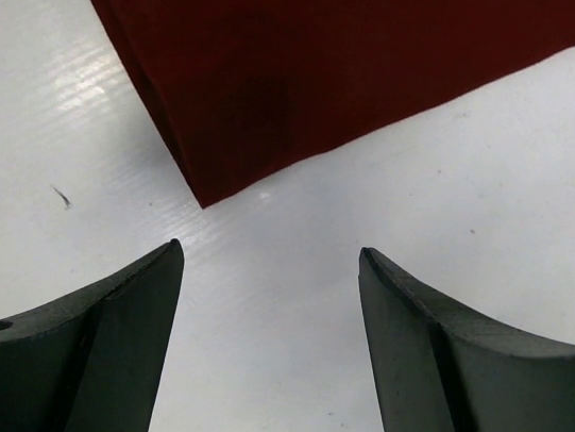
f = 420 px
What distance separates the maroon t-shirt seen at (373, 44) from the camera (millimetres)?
211 millimetres
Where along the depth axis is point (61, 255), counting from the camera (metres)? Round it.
0.22 metres
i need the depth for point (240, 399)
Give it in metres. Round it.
0.28 metres
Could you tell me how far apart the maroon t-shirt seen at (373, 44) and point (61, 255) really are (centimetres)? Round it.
20 centimetres
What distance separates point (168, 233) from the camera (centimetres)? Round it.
23 centimetres
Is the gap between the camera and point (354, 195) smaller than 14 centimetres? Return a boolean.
false
